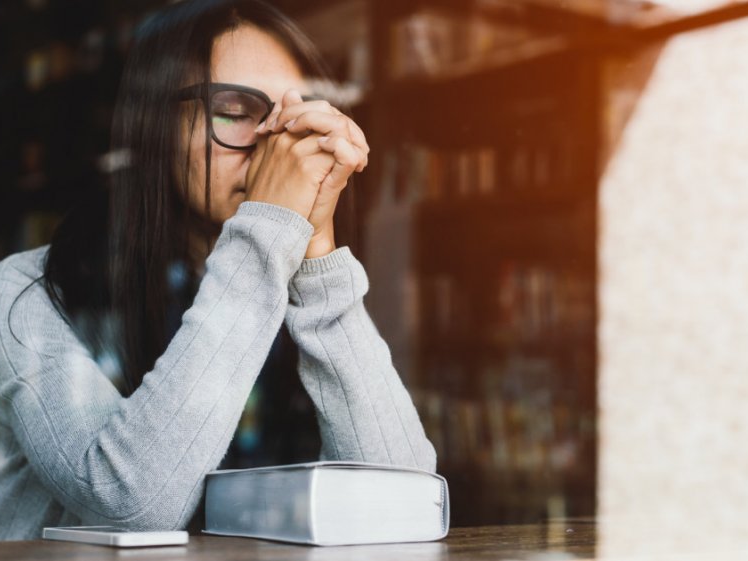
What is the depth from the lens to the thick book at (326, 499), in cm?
87.6
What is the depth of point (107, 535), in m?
0.835
